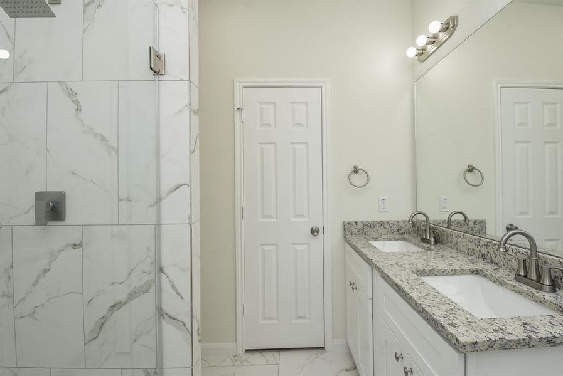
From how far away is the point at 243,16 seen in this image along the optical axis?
7.43ft

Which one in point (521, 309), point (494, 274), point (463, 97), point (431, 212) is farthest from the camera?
point (431, 212)

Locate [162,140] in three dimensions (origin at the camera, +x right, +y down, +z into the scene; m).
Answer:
(-0.50, -0.20, 1.24)

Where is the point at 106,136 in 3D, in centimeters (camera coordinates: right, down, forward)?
(-64, -19, 107)

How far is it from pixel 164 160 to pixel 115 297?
1.85 feet

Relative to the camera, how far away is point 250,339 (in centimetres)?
226

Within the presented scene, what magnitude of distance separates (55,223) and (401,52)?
2465 mm

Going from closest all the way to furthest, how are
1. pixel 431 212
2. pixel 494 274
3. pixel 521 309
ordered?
1. pixel 521 309
2. pixel 494 274
3. pixel 431 212

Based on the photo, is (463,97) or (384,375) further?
(463,97)

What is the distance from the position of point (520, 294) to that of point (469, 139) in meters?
0.91

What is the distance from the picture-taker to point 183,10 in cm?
126

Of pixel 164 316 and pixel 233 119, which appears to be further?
pixel 233 119

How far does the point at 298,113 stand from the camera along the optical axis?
227cm

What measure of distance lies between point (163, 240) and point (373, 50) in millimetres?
2068

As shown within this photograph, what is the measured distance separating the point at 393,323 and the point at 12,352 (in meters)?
1.32

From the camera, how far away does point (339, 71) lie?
7.52 feet

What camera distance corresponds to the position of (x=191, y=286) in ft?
4.13

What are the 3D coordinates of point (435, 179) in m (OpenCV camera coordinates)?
(1.06, -0.06, 2.03)

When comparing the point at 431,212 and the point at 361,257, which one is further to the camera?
the point at 431,212

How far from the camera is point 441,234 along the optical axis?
6.32ft

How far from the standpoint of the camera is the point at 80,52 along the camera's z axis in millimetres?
1019

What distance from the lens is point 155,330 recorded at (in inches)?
47.7

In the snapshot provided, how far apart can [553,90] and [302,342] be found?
2130 millimetres
